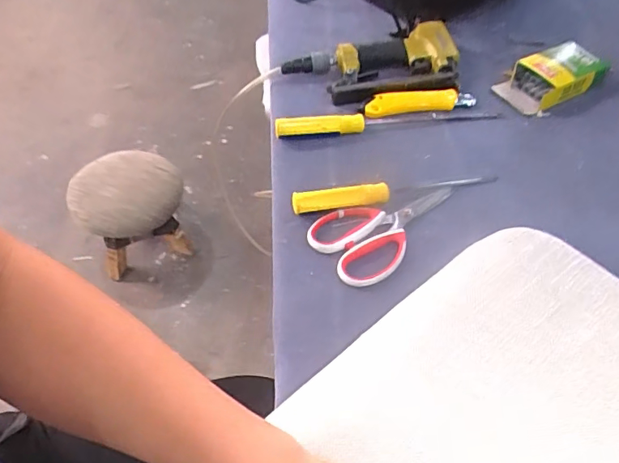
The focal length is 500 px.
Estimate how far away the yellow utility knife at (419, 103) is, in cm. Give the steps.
Edge pixels: (363, 107), (471, 96)
True size across the line of sight ≈ 14.9 cm
Size in the image = √((471 - 363)² + (107 - 96)²) = 109 px
Depth = focal length × true size / size in the image = 500 × 14.9 / 109 = 68.3 cm
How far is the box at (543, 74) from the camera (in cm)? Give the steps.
Edge pixels: (505, 100), (594, 54)
True size across the line of sight ≈ 14.2 cm
Size in the image = √((594 - 505)² + (100 - 54)²) = 100 px
Depth = focal length × true size / size in the image = 500 × 14.2 / 100 = 71.0 cm
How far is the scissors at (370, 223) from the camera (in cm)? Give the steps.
Edge pixels: (310, 225), (449, 196)
True size across the line of sight ≈ 16.1 cm
Size in the image = √((449 - 310)² + (225 - 196)²) = 142 px
Depth = focal length × true size / size in the image = 500 × 16.1 / 142 = 56.7 cm
